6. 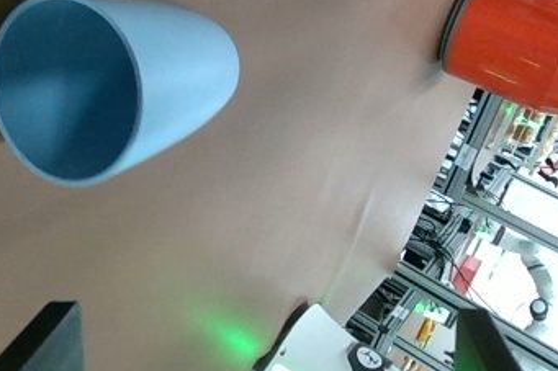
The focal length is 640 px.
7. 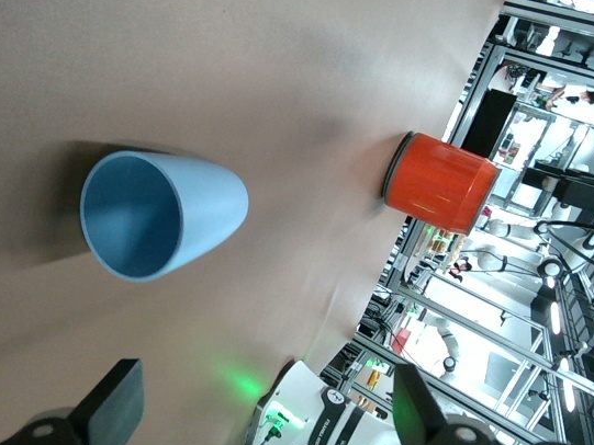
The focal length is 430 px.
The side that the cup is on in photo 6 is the left.
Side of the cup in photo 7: left.
